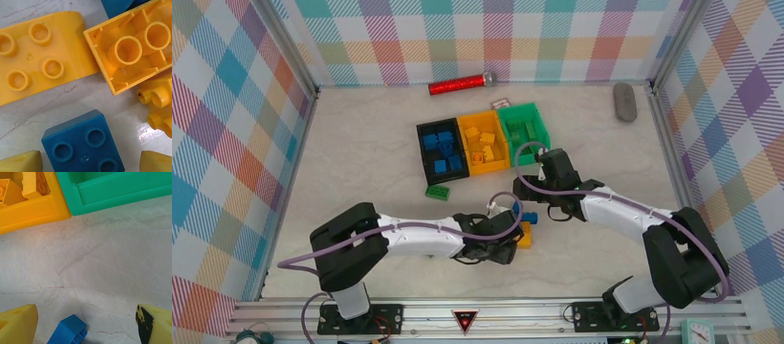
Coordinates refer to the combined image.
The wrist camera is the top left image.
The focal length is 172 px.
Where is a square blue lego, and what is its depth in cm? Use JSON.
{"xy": [83, 152], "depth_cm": 8.2}
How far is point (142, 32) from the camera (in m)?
0.080
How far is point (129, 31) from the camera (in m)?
0.089
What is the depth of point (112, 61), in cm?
8.3
